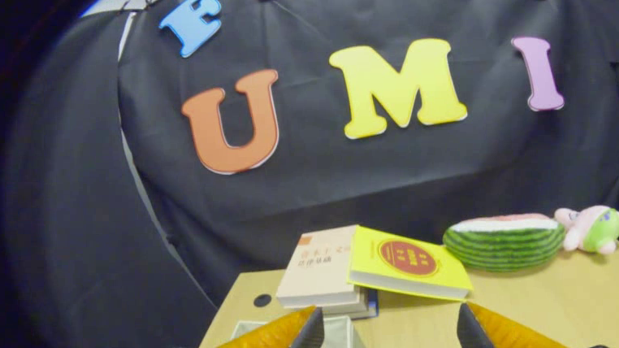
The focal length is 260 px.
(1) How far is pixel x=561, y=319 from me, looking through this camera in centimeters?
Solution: Around 22.5 centimeters.
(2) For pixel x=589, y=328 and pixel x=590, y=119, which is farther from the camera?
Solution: Pixel x=590, y=119.
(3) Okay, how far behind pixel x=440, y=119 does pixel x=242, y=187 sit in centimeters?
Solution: Around 17.4 centimeters.
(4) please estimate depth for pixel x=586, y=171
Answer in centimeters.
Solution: Around 49.7 centimeters.
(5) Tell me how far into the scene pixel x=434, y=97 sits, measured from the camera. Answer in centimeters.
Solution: Around 61.8 centimeters.
